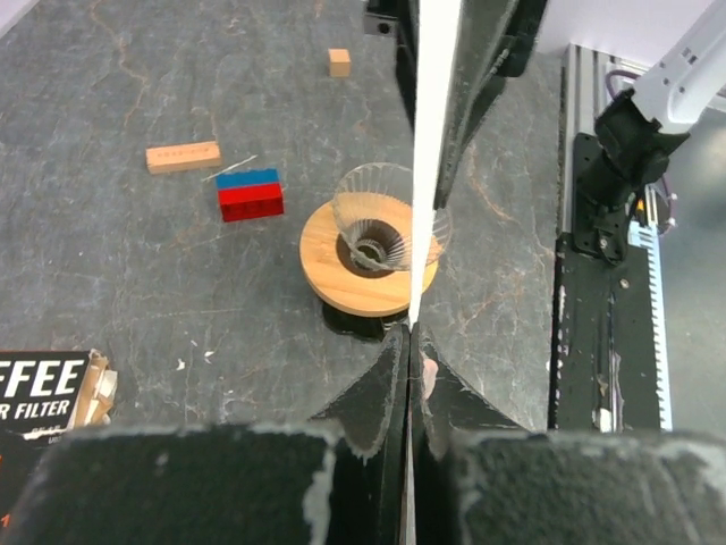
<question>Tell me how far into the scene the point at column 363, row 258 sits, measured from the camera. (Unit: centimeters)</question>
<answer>40.7 centimeters</answer>
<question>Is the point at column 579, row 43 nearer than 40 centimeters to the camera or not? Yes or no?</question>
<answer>No</answer>
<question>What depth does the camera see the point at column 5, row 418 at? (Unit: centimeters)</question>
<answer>37.9 centimeters</answer>
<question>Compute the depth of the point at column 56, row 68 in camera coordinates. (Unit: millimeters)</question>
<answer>616 millimeters</answer>
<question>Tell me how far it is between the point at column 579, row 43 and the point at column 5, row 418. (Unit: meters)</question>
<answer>0.863 meters</answer>
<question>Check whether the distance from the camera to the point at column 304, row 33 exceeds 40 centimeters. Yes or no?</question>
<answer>Yes</answer>
